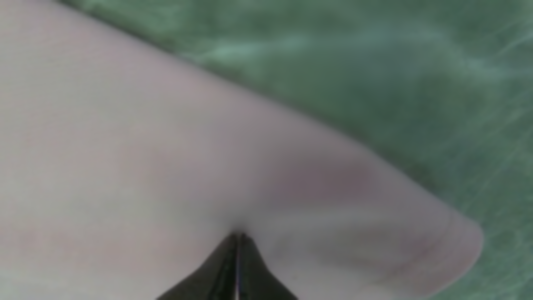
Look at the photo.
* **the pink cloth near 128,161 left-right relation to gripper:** Left.
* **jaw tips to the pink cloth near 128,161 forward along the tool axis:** 0.8 centimetres.
